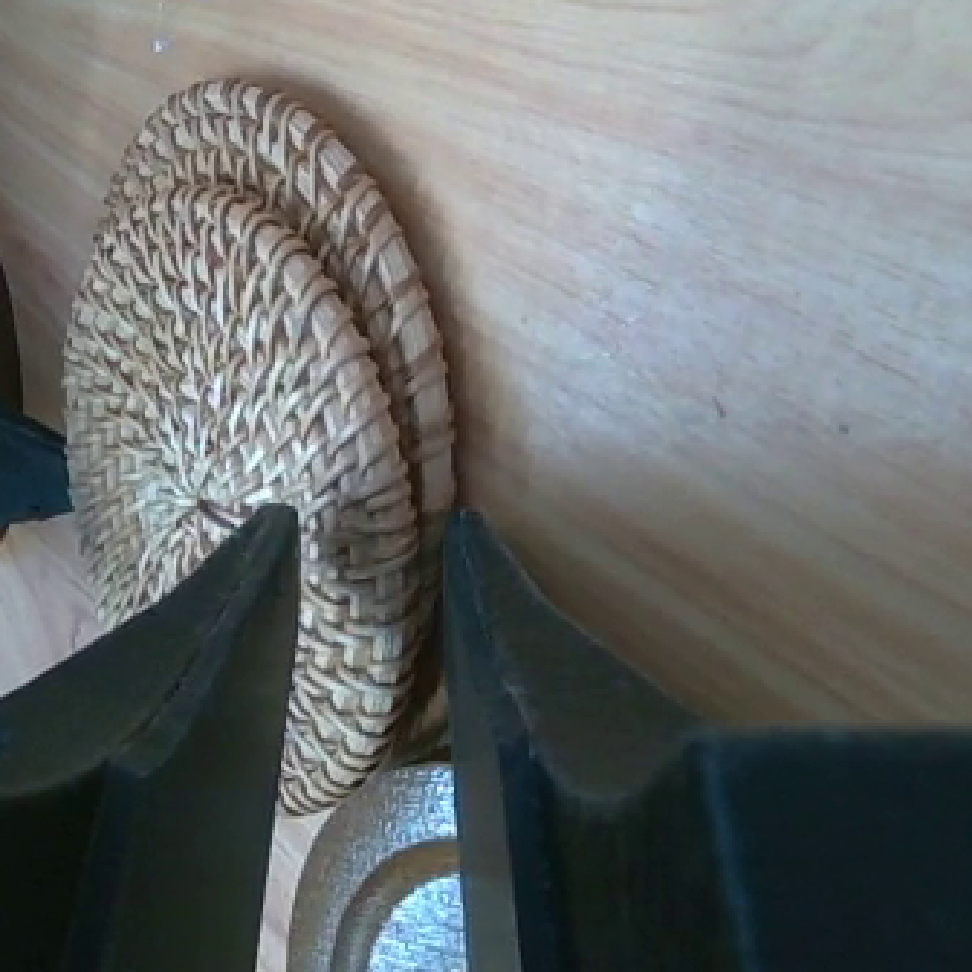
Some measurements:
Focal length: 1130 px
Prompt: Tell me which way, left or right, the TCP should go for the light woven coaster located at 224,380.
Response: left

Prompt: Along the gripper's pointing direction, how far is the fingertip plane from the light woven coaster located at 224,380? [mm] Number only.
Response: 29

